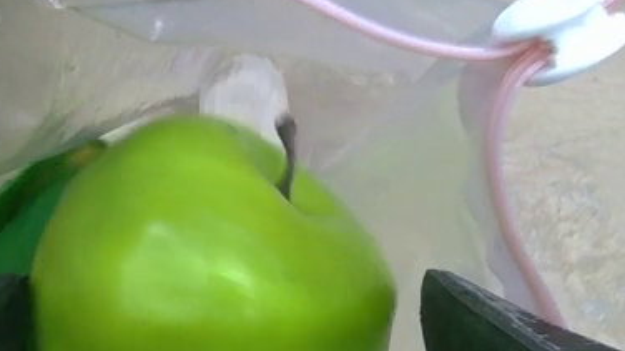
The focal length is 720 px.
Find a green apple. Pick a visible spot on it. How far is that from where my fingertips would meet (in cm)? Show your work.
Where the fingertips would meet: at (215, 287), depth: about 14.6 cm
Green apple: at (216, 283), depth: about 12.1 cm
Ahead = object depth - fingertip depth = 12.1 - 14.6 = -2.5 cm
Right of the fingertips: about 0.1 cm
Down from the fingertips: about -0.7 cm
Distance = sqrt(ahead^2 + right^2 + down^2) = sqrt((-2.5)^2 + 0.1^2 + (-0.7)^2) = 2.6 cm
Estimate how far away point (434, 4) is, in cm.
47.2
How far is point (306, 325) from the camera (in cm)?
12.4
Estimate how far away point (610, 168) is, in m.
0.42
